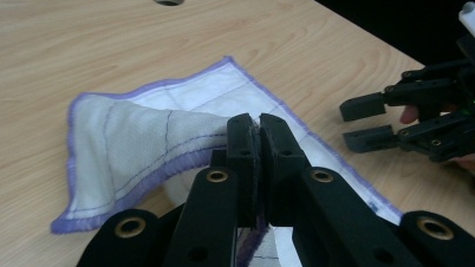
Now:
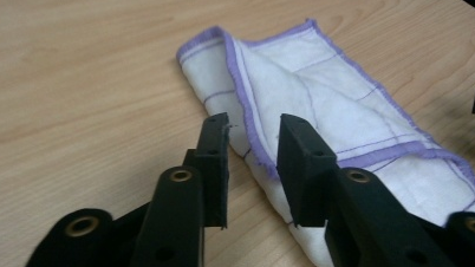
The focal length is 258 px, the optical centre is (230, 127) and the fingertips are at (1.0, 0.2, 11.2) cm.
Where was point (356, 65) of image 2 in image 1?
[264, 88]
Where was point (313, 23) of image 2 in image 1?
[230, 58]
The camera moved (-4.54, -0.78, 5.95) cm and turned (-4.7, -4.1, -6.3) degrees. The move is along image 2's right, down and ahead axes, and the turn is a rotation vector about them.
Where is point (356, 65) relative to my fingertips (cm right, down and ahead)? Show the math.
Same point in image 1: (264, 88)
Lens distortion: small
With the camera's turn undone = (264, 88) rotated by (4.7, 4.1, 6.3) degrees = (289, 71)
Shift in x = 289 - 356 = -67 px
Pixels from centre = 289 - 230 = 59 px
Depth = (focal length * move right - pixels from centre * move ahead) / shift = (258 * (-4.54) - 59 * 5.95) / (-67) = (-1171.32 - 351.05) / (-67) = -1522.37 / (-67) = 22.7 cm
Right of the camera = (x - centre x) * depth / focal length = (356 - 230) * 22.7 / 258 = 11.1 cm
Down from the camera = (y - centre y) * depth / focal length = (65 - 127) * 22.7 / 258 = -5.5 cm
From the fingertips = (right, down, depth) - fingertips = (11.1, -5.5, 22.7) - (1.0, 0.2, 11.2) = (10.1, -5.7, 11.5) cm
Would closing now pinch that exact spot? no
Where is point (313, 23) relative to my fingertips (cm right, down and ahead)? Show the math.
Same point in image 1: (230, 58)
Lens distortion: small
With the camera's turn undone = (230, 58) rotated by (4.7, 4.1, 6.3) degrees = (258, 36)
Shift in x = 258 - 313 = -55 px
Pixels from centre = 258 - 230 = 28 px
Depth = (focal length * move right - pixels from centre * move ahead) / shift = (258 * (-4.54) - 28 * 5.95) / (-55) = (-1171.32 - 166.6) / (-55) = -1337.92 / (-55) = 24.3 cm
Right of the camera ≈ 7.9 cm
Down from the camera ≈ -10.0 cm
From the fingertips = (right, down, depth) - fingertips = (7.9, -10.0, 24.3) - (1.0, 0.2, 11.2) = (6.9, -10.2, 13.1) cm
Would closing now pinch that exact spot? no
